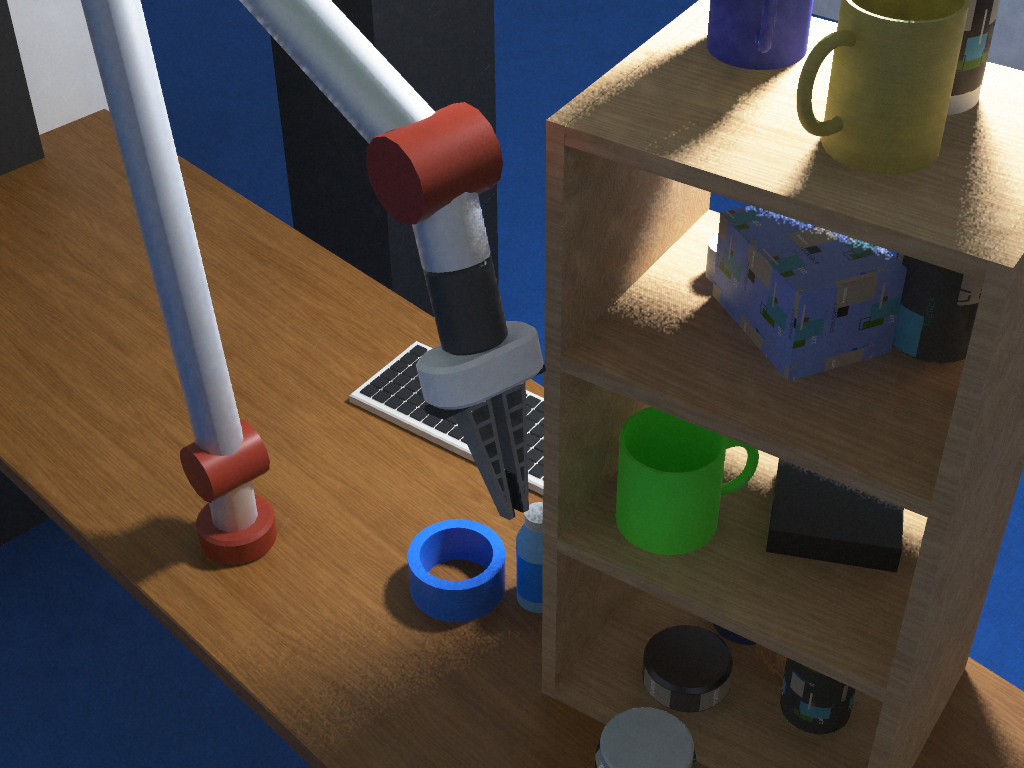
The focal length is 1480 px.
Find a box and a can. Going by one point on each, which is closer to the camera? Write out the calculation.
Box: pixel (806, 291), depth ≈ 108.8 cm
Can: pixel (687, 668), depth ≈ 139.7 cm
Depths: 108.8 < 139.7
Closer: box
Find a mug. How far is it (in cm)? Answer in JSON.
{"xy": [669, 497], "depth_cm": 123.4}
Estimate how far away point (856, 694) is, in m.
1.416
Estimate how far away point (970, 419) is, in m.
0.974
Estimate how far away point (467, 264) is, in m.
1.004
